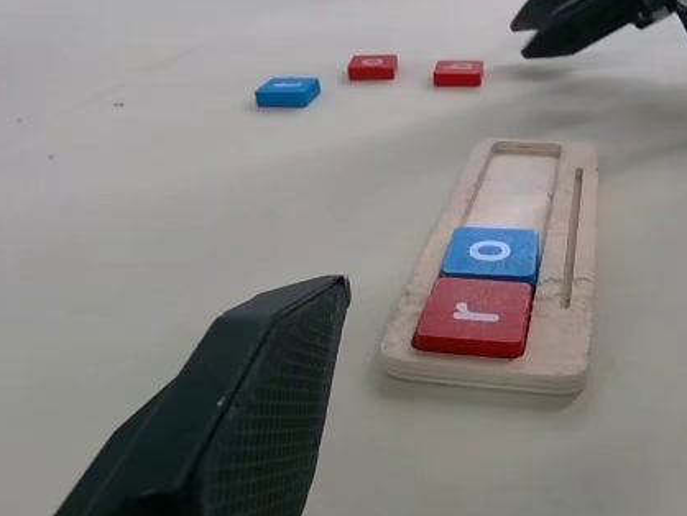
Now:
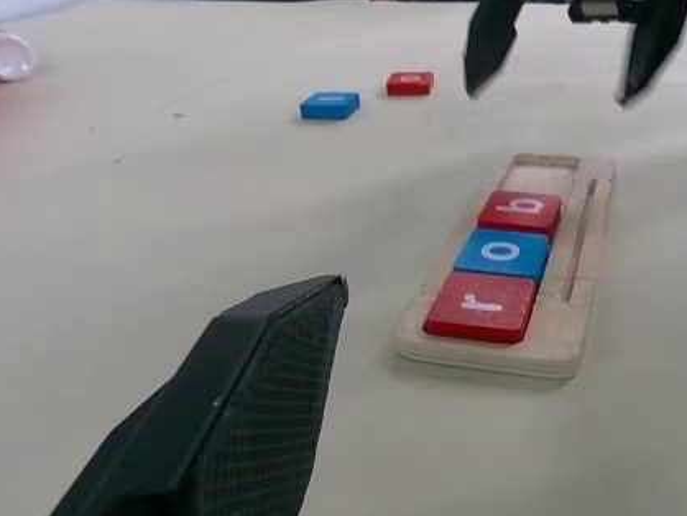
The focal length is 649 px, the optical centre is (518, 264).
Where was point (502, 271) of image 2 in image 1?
[493, 275]
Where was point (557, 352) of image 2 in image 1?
[563, 366]
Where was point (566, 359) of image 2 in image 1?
[572, 373]
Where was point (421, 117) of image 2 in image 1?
[387, 104]
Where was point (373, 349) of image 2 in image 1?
[358, 366]
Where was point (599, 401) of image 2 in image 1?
[609, 417]
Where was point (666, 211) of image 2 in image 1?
[655, 202]
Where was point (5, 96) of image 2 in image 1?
out of view
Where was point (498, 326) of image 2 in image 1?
[496, 338]
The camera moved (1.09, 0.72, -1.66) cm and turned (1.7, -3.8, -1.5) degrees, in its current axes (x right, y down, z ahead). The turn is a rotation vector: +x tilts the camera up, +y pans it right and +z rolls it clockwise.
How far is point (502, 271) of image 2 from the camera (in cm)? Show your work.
Match in image 1: (493, 275)
Lens distortion: small
Corrected for the turn = (493, 275) rotated by (-1.7, 3.8, 1.5) degrees = (536, 294)
Parallax in x = 536 − 502 = 34 px
Pixels from centre = 536 − 518 = 18 px
Depth = (focal length × move right − pixels from centre × move ahead) / parallax = (649 × 1.09 − 18 × (-1.66)) / 34 = (707.41 − (-29.88)) / 34 = 737.29 / 34 = 21.7 cm
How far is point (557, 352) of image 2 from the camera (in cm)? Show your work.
Match in image 1: (563, 366)
Lens distortion: small
Corrected for the turn = (563, 366) rotated by (-1.7, 3.8, 1.5) degrees = (604, 388)
Parallax in x = 604 − 557 = 47 px
Pixels from centre = 604 − 518 = 86 px
Depth = (focal length × move right − pixels from centre × move ahead) / parallax = (649 × 1.09 − 86 × (-1.66)) / 47 = (707.41 − (-142.76)) / 47 = 850.17 / 47 = 18.1 cm
